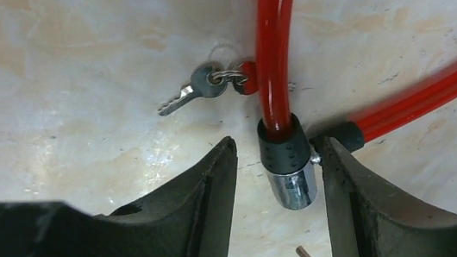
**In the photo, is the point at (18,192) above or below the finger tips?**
below

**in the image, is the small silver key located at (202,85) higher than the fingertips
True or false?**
true

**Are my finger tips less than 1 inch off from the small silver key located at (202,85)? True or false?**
false

